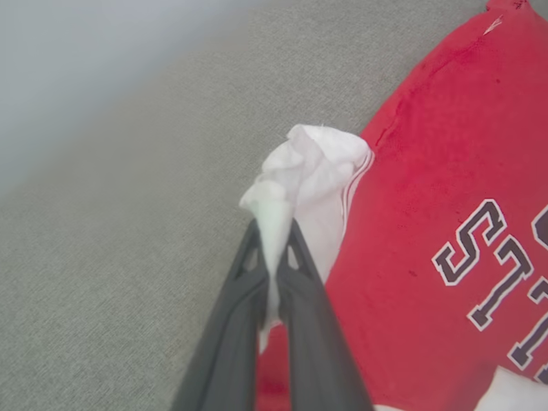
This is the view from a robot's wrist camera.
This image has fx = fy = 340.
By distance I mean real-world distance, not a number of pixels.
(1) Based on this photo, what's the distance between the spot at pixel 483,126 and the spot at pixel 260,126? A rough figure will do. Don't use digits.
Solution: eighteen centimetres
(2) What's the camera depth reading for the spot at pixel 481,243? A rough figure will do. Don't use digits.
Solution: twenty-three centimetres
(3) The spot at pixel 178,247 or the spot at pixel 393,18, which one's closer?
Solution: the spot at pixel 178,247
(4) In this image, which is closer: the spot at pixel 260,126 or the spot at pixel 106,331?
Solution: the spot at pixel 106,331
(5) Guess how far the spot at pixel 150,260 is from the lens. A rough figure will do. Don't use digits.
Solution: twenty-four centimetres
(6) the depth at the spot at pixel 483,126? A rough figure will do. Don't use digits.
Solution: twenty-six centimetres
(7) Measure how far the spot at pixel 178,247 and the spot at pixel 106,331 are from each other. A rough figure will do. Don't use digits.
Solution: seven centimetres
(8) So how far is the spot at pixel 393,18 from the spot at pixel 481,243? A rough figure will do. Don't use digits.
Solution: twenty-four centimetres
